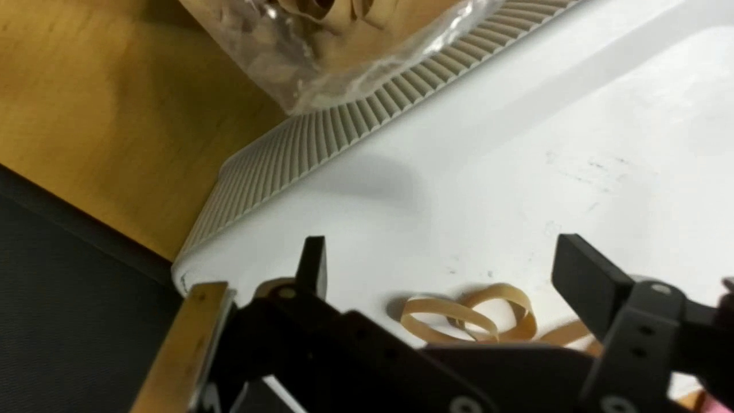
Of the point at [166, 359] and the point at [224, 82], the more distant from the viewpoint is the point at [224, 82].
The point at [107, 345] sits 41.6 cm from the camera.
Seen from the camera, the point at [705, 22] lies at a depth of 19.8 cm.
